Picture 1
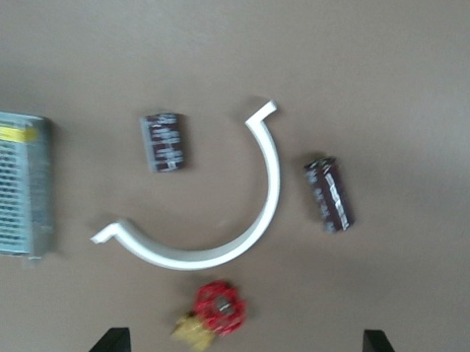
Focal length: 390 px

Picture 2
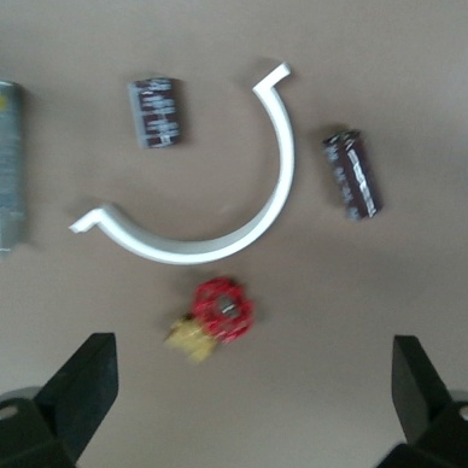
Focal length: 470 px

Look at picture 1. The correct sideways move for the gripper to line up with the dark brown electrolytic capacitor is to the right.
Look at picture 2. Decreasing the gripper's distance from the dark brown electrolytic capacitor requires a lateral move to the right.
